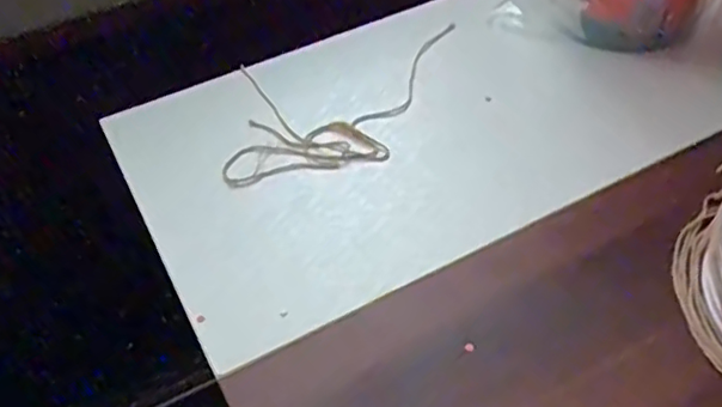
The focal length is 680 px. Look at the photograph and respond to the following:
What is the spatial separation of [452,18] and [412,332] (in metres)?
0.36

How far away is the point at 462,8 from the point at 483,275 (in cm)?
33.7

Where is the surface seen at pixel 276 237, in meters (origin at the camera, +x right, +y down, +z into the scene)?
(-0.058, 0.023, 0.467)

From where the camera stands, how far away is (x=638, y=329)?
1.300 ft

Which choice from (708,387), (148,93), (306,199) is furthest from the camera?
(148,93)

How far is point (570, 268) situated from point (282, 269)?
0.18 m

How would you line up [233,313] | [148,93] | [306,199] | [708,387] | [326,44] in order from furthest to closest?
1. [326,44]
2. [148,93]
3. [306,199]
4. [233,313]
5. [708,387]

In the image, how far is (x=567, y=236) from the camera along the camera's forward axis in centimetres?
44.6

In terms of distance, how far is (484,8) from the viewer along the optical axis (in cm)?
65.5

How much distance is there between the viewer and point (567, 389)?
377 mm

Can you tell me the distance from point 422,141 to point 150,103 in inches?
9.19

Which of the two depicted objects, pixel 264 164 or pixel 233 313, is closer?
pixel 233 313

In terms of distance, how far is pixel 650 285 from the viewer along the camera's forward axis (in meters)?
0.41

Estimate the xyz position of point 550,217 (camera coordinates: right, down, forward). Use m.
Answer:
(0.128, 0.009, 0.460)

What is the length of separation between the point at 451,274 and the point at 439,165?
0.10m

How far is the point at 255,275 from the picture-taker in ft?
1.46

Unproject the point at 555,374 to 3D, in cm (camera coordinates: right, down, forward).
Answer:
(10.9, 9.5, 38.2)

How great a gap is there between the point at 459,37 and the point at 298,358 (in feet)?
1.19

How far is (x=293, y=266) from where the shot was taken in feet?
1.47

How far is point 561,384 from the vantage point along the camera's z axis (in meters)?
0.38

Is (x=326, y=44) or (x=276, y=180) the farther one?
(x=326, y=44)

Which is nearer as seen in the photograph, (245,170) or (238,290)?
(238,290)

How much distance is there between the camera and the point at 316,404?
0.37 metres
